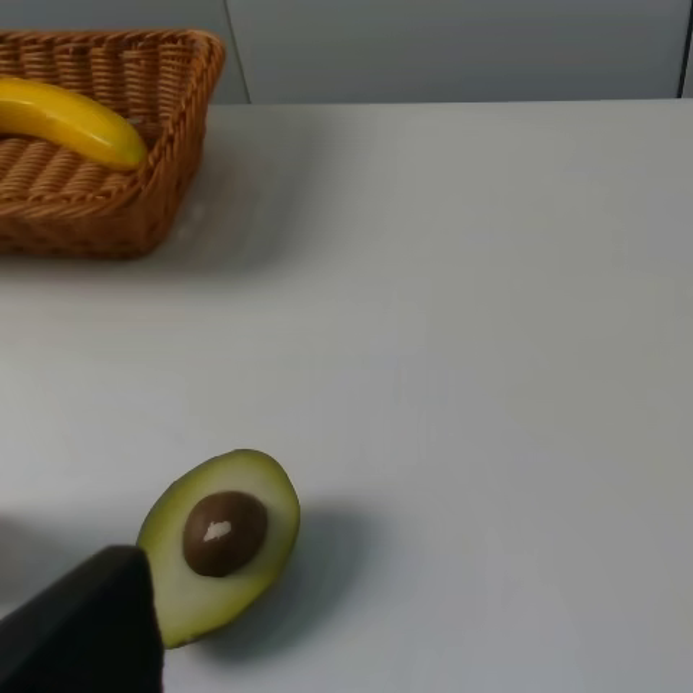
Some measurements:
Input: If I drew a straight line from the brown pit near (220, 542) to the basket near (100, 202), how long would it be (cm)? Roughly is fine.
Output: 23 cm
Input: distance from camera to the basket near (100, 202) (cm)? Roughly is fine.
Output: 50 cm
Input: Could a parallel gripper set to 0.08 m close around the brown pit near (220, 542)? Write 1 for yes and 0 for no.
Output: 1
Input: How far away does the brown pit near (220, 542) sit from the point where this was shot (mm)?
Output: 377 mm
